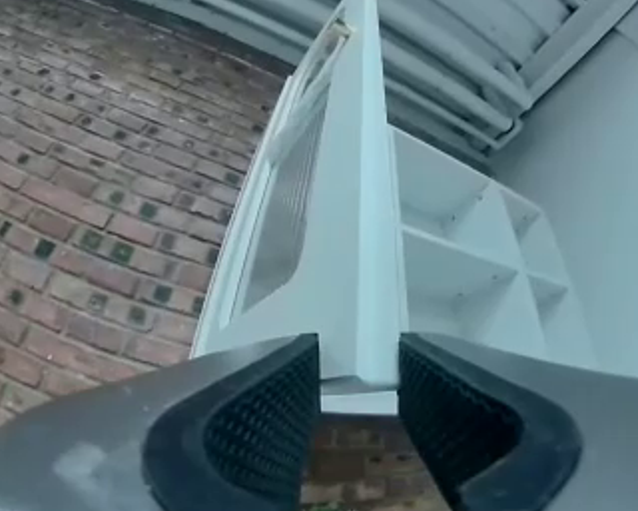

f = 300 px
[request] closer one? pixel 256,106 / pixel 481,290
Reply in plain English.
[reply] Pixel 481,290 is in front.
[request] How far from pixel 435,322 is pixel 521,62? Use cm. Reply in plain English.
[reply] approx 161.3 cm
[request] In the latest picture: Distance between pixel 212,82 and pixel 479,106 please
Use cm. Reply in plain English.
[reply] Straight line: 118.9 cm.
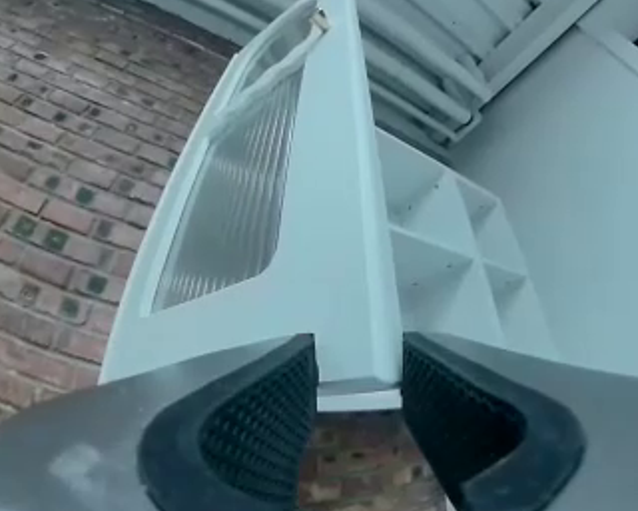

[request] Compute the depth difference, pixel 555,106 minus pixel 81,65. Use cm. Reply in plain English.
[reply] I'd say 42.0 cm.
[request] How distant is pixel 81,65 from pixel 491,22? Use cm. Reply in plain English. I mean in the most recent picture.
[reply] About 189.9 cm, straight-line.
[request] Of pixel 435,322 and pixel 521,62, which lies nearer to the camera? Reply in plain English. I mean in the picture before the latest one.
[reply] It's pixel 435,322.
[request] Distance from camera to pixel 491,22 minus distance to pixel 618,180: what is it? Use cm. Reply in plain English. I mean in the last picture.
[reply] Pixel 491,22 is farther by 35.3 cm.
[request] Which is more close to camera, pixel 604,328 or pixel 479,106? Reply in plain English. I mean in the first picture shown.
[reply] It looks like pixel 604,328 is nearer.
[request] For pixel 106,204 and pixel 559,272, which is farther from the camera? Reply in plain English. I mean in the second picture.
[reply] I think pixel 559,272.
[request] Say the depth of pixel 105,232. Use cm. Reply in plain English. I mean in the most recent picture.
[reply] That's 57.7 cm.
